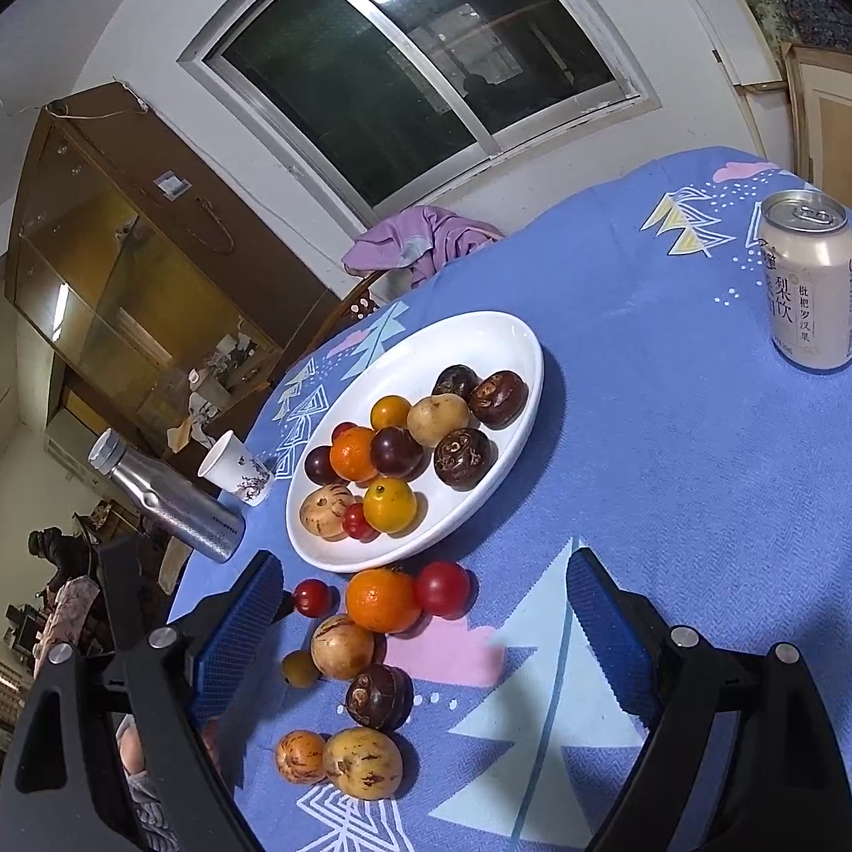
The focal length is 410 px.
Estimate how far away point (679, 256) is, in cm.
27.1
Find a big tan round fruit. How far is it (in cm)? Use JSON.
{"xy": [363, 761], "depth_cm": 15.2}
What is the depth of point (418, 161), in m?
1.194
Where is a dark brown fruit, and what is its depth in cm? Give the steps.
Pixel: (498, 399)
Opposite edges: (478, 419), (520, 378)
Size in the image = sqrt((520 - 478)^2 + (419 - 378)^2) = 59 px
Physical size: about 4.1 cm
Depth = focal length * physical size / size in the image = 410 * 4.1 / 59 = 28.5 cm
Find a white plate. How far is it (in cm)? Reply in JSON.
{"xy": [487, 342], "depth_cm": 34.0}
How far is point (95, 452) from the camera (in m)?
0.350
